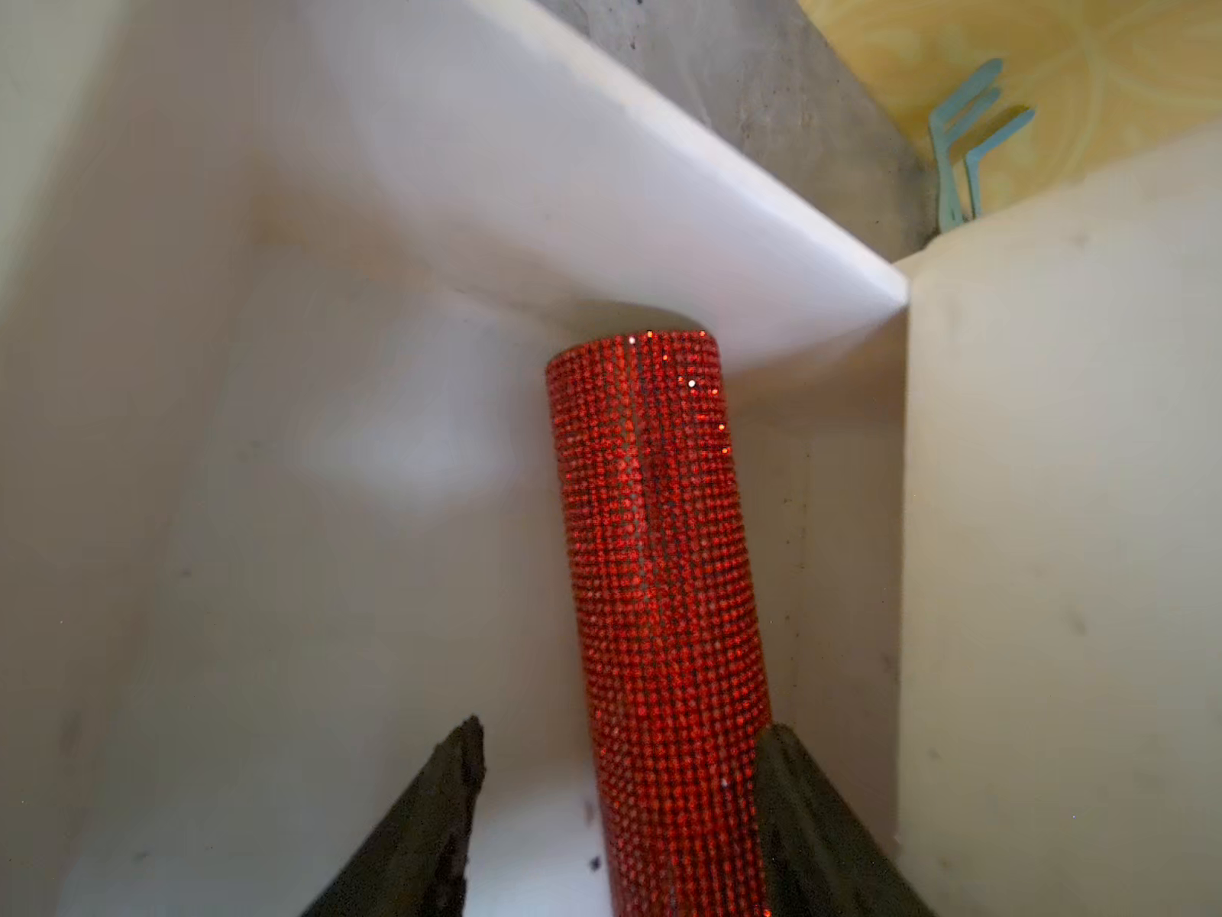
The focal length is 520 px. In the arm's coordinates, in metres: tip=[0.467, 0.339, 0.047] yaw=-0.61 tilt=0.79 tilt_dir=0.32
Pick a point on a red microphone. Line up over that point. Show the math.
Red microphone: pixel (663, 594)
Spot straight below the gripper: (526, 696)
Error right in the picture ≈ 0.010 m
Error up in the picture ≈ 0.026 m
Picture right, in the arm's axes = (cos(yaw), sin(yaw)) = (cos(-0.61), sin(-0.61)) = (0.820, -0.573)
Picture up, in the arm's axes = (-sin(yaw), cos(yaw)) = (0.573, 0.820)
Move = error right · picture right + error up · picture up = 0.010 · (0.820, -0.573) + 0.026 · (0.573, 0.820) = (0.023, 0.016) m
Target = tip + move = (0.467, 0.339) + (0.023, 0.016) = (0.490, 0.355) m
Length of the move = √(0.023² + 0.016²) = 0.028 m
Lined up to begin with (within 0.02 m)? 0.028 ≥ 0.02, so no
